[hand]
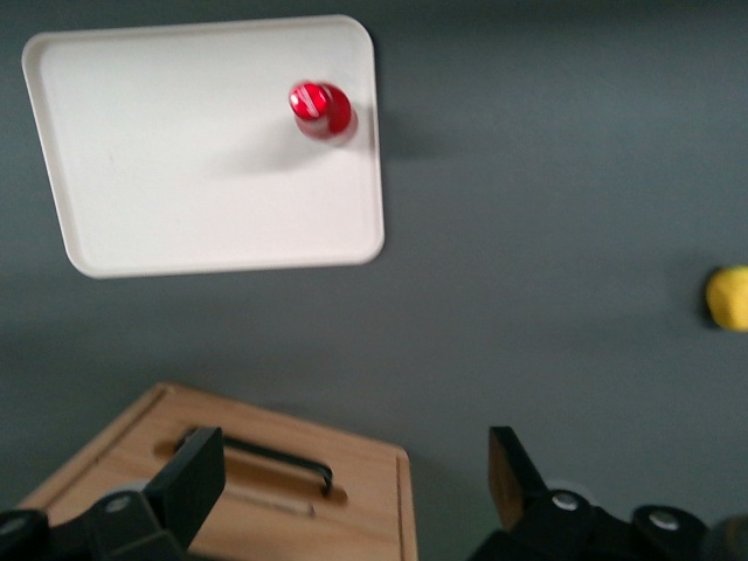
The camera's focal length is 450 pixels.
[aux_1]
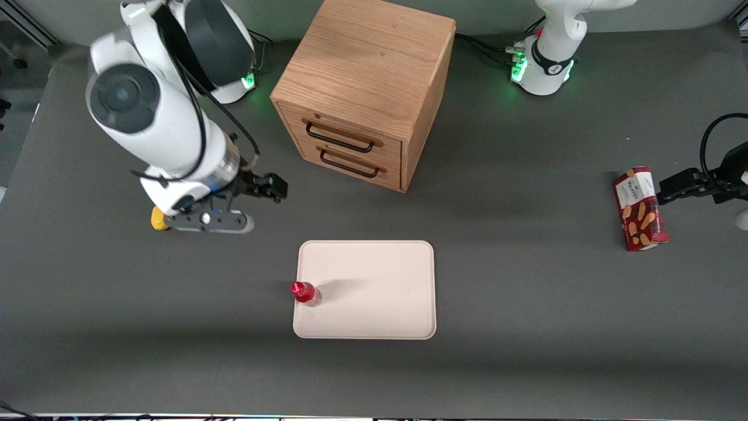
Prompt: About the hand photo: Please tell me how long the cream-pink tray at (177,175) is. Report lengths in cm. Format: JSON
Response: {"estimate_cm": 37.7}

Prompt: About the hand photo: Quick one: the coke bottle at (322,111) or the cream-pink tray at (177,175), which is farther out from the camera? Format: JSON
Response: {"estimate": "cream-pink tray"}

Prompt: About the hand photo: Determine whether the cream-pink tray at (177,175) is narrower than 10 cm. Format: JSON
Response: {"estimate": false}

